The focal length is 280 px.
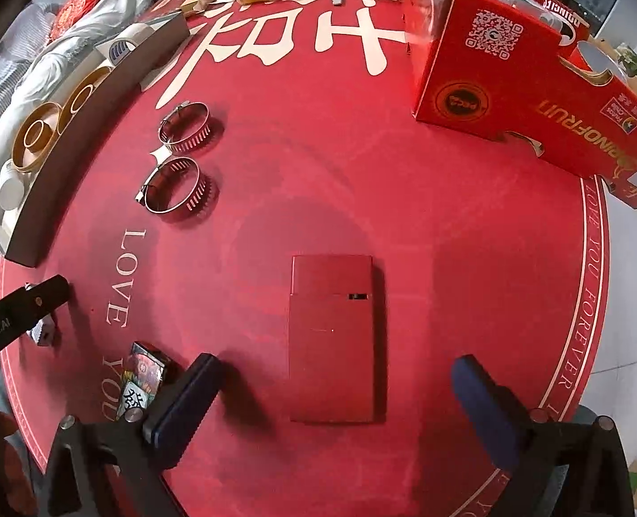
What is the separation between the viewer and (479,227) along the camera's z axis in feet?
0.40

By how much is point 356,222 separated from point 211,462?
0.438ft

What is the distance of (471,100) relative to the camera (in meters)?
0.11

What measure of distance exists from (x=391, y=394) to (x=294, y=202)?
3.80 inches

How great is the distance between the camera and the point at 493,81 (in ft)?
0.31

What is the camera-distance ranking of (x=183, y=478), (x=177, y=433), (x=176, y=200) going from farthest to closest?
(x=176, y=200)
(x=183, y=478)
(x=177, y=433)

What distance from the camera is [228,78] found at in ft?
0.55

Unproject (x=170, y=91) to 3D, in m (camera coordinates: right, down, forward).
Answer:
(-0.121, -0.137, 0.170)

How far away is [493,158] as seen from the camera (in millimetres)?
133

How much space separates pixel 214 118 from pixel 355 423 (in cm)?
18.6

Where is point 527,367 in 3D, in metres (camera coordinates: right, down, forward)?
(0.102, 0.052, 0.098)

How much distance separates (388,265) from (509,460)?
9.1cm

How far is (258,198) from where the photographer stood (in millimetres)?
131

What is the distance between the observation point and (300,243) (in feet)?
0.40

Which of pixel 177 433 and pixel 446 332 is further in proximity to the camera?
pixel 446 332

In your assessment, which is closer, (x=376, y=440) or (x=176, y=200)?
(x=376, y=440)

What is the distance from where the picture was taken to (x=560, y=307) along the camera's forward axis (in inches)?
4.13

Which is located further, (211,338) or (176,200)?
(176,200)

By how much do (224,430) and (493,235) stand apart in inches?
6.28

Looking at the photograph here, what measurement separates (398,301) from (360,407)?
0.05m

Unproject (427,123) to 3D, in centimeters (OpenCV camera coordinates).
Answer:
(6.3, -8.2, 14.1)

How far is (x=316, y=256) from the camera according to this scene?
115 millimetres

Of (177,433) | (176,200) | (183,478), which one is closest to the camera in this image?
(177,433)
